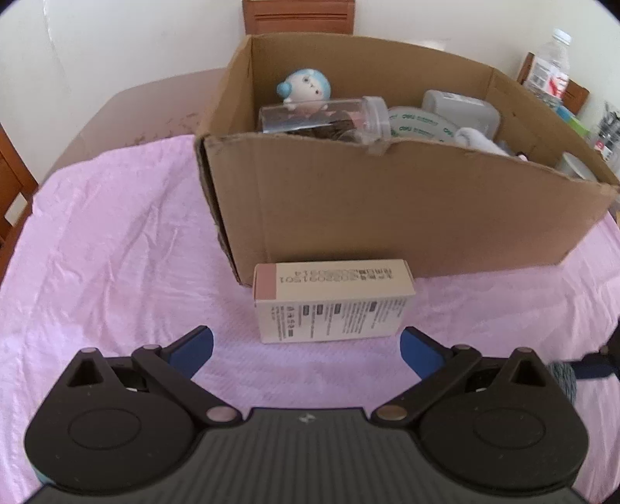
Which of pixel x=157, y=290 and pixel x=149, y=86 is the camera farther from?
pixel x=149, y=86

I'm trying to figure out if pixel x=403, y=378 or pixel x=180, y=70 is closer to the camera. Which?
pixel x=403, y=378

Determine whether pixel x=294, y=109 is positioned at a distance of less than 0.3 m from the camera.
yes

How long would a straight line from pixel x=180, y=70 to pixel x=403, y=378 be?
approximately 1.169 m

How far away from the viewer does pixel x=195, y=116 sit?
approximately 0.326 m

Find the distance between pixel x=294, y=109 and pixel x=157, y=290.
approximately 0.160 m

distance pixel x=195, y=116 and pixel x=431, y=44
approximately 1.094 m

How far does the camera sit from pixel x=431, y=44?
approximately 0.858 m

